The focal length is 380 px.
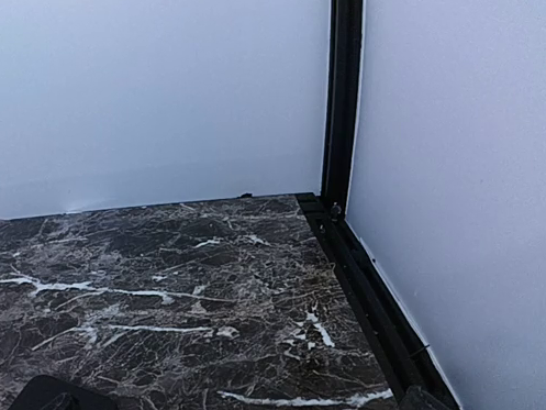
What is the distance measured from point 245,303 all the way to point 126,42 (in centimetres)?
31.7

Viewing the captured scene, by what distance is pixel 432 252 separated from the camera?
310mm

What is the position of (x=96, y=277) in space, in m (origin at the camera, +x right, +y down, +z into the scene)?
(-0.166, 0.067, 0.322)

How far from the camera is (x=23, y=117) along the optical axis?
390mm

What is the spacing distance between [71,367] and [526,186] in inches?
13.00

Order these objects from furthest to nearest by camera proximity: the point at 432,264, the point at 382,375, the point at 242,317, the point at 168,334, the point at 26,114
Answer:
1. the point at 26,114
2. the point at 432,264
3. the point at 242,317
4. the point at 168,334
5. the point at 382,375

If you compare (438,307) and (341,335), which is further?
(438,307)

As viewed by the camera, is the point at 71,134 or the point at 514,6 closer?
the point at 514,6

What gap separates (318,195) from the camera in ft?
1.750

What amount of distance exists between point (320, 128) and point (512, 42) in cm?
30.9

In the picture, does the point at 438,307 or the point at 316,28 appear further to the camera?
the point at 316,28

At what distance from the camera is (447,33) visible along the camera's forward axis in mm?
255

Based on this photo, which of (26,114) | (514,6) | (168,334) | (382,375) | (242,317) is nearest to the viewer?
(514,6)

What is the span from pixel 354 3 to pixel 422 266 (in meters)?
0.300

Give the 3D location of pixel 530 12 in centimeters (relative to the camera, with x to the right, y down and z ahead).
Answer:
(15.4, -11.5, 16.9)

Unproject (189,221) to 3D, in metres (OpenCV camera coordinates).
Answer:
(-0.094, 0.018, 0.417)

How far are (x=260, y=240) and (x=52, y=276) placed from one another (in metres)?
0.216

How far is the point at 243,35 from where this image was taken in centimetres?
41.1

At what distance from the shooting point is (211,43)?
0.407 metres

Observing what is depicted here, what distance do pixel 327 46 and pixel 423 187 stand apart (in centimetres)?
22.2

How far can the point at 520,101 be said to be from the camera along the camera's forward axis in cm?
19.3

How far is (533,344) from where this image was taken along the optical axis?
0.606ft

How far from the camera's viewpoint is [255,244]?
379 mm
